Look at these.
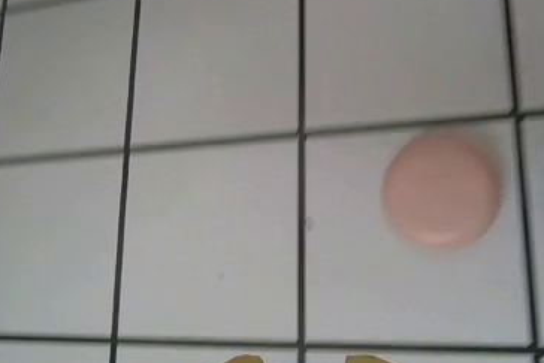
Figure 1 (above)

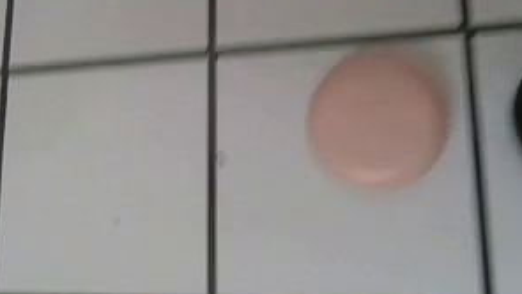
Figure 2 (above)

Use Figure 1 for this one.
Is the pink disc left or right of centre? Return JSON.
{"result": "right"}
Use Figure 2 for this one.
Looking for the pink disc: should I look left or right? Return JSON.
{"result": "right"}
